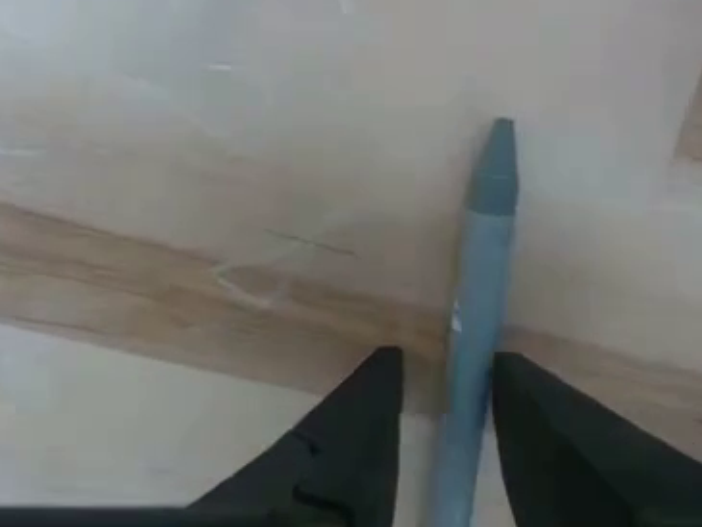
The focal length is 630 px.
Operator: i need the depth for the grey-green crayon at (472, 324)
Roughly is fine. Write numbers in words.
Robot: ten centimetres
